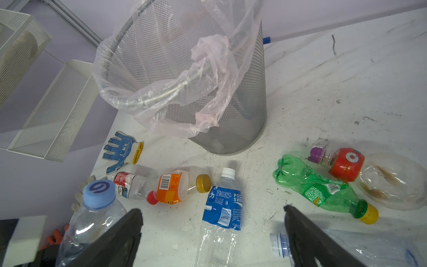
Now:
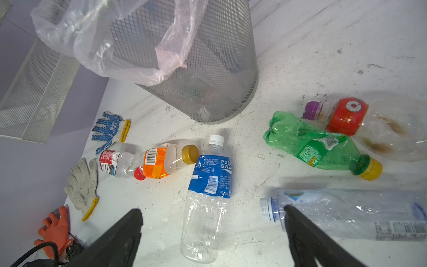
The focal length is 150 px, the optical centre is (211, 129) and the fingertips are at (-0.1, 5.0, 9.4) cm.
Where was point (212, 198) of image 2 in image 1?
[224, 229]
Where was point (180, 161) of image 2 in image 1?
[193, 189]
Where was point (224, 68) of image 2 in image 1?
[242, 117]
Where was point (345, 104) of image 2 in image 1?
[345, 155]
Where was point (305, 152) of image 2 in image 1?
[310, 192]
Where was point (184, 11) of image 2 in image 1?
[224, 92]
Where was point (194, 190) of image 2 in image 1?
[208, 220]
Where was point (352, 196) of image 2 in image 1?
[353, 239]
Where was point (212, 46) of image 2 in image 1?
[237, 105]
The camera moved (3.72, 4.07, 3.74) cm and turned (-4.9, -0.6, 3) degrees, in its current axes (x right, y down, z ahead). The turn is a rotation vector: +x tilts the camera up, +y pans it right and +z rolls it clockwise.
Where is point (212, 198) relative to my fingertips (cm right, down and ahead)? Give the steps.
In image 1: (224, 229)
Lens distortion: small
Without the rotation = (224, 229) rotated by (4.9, 0.6, -3) degrees = (230, 211)
Parallax in x = 230 - 212 = 18 px
Pixels from centre = 230 - 211 = 19 px
Depth = (focal length * move right - pixels from centre * move ahead) / parallax = (150 * 3.72 - 19 * 3.74) / 18 = (558 - 71.06) / 18 = 486.94 / 18 = 27.1 cm
Right of the camera ≈ 0.3 cm
Down from the camera ≈ 11.7 cm
From the fingertips = (right, down, depth) - fingertips = (0.3, 11.7, 27.1) - (-0.1, 5.0, 9.4) = (0.4, 6.7, 17.7) cm
Between the fingers? no
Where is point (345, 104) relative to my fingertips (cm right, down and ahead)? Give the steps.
In image 1: (345, 155)
Lens distortion: small, but non-square pixels can throw off triangulation
Depth ≈ 21.5 cm
Right of the camera ≈ 19.3 cm
Down from the camera ≈ -3.2 cm
From the fingertips = (right, down, depth) - fingertips = (19.3, -3.2, 21.5) - (-0.1, 5.0, 9.4) = (19.4, -8.2, 12.1) cm
Between the fingers? no
